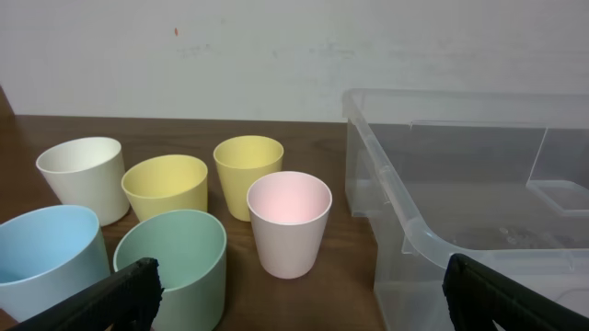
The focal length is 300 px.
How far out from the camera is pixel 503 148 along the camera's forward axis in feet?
1.328

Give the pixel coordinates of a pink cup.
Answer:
[290,221]

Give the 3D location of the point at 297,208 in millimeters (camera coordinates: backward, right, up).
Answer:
(-308, 1, -43)

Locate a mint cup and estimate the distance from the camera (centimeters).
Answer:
(175, 262), 26.1 centimeters

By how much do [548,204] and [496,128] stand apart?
4.84 inches

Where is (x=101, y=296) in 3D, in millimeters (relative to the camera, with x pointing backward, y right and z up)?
(-69, -45, -30)

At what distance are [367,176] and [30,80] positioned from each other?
647 mm

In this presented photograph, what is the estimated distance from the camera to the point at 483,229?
34.7 centimetres

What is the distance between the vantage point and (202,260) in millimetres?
261

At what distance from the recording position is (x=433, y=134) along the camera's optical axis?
391 mm

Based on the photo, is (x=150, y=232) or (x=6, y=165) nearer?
(x=150, y=232)

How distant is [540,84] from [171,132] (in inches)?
27.39

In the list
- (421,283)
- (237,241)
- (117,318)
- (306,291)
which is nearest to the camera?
(117,318)

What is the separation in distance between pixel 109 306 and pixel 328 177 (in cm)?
38.1

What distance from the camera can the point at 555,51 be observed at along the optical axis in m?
0.527

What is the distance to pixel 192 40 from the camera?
520mm

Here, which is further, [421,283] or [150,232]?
[150,232]

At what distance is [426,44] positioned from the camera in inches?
20.57

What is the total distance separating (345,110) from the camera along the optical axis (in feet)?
1.086
